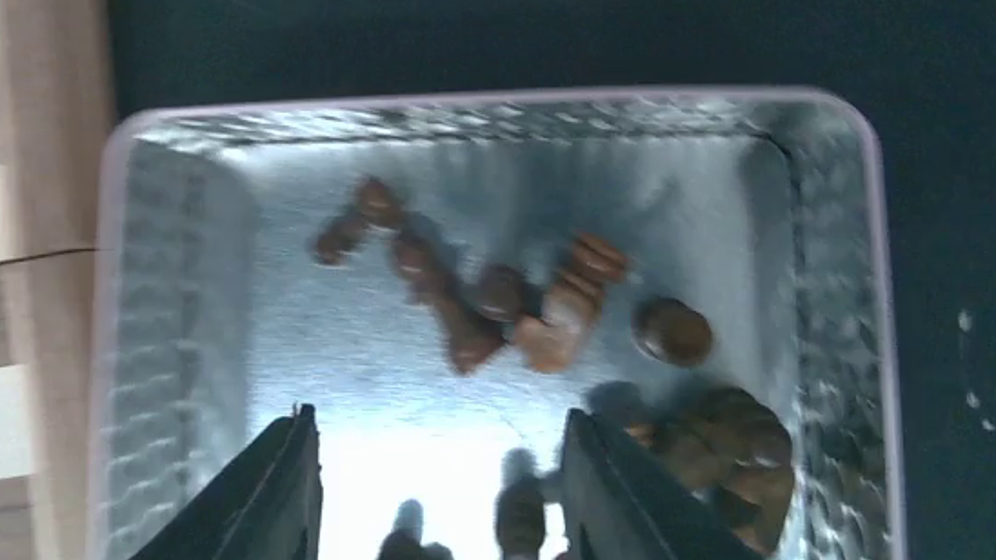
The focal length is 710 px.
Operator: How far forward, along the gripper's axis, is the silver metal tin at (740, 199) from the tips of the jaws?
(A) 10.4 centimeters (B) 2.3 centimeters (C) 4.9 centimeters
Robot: (A) 10.4 centimeters
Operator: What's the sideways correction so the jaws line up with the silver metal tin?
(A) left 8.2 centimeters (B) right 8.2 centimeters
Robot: (B) right 8.2 centimeters
